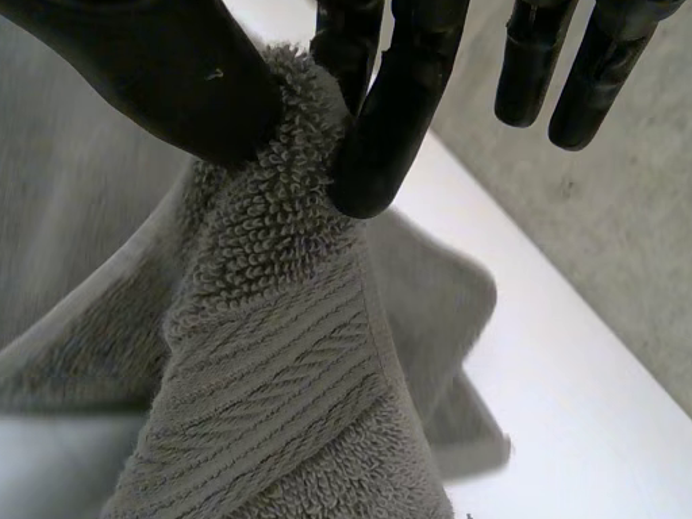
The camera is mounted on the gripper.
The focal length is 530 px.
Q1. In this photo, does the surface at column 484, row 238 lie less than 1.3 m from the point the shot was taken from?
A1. Yes

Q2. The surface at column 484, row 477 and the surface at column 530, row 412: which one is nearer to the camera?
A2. The surface at column 484, row 477

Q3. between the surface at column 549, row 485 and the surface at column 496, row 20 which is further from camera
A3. The surface at column 496, row 20

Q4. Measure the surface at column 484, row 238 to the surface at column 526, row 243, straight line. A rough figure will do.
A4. ~0.08 m

